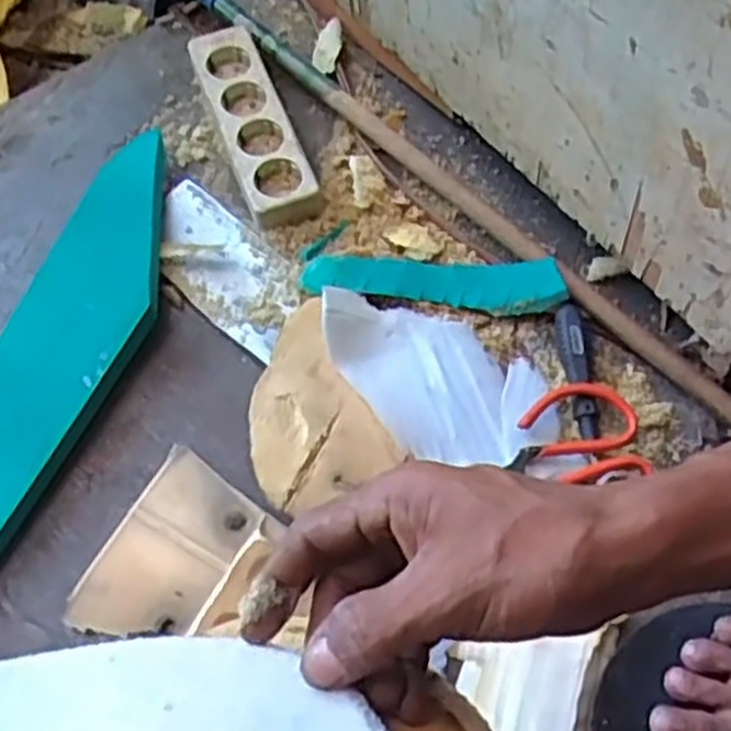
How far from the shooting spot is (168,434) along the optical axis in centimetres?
63.6

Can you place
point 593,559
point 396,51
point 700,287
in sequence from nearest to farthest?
point 593,559, point 700,287, point 396,51

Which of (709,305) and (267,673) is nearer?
(267,673)

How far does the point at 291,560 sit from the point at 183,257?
1.262 feet

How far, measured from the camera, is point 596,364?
649mm

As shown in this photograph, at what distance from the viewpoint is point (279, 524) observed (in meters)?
0.585

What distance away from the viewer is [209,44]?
73.3 centimetres

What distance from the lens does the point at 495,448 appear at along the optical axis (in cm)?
60.0

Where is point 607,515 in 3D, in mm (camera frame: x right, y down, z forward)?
(88, 54, 314)

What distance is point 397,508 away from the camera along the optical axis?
1.093 ft

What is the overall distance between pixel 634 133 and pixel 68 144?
18.90 inches

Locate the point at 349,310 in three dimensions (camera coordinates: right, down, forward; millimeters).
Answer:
(-11, -41, 629)

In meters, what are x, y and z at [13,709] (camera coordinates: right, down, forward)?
(-0.144, 0.141, 0.386)

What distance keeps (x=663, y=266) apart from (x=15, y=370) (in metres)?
0.460

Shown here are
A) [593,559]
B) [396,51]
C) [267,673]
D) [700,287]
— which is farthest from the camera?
[396,51]

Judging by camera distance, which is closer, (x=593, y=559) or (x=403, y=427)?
(x=593, y=559)

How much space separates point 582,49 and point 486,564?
0.336 m

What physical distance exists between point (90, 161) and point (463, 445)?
396 millimetres

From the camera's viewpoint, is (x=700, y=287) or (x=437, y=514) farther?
(x=700, y=287)

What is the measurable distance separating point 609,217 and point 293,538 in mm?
358

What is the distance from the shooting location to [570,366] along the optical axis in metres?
0.628

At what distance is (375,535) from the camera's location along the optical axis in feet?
1.122

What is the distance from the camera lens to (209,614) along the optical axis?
1.824ft
